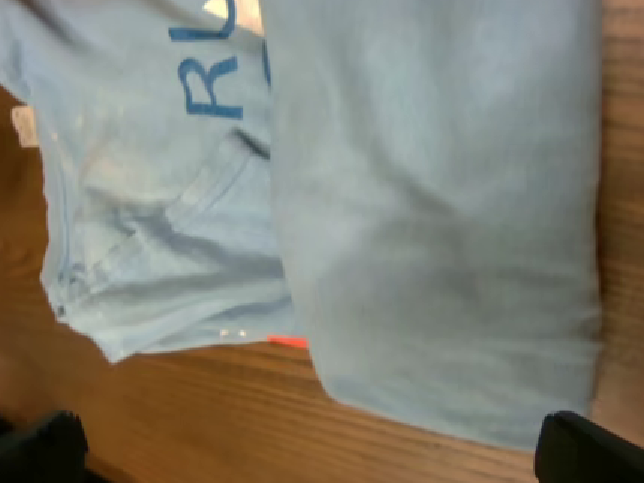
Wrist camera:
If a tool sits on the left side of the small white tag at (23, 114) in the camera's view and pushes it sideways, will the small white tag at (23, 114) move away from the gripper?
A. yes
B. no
B.
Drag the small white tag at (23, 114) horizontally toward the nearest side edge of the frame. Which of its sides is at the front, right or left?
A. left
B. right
A.
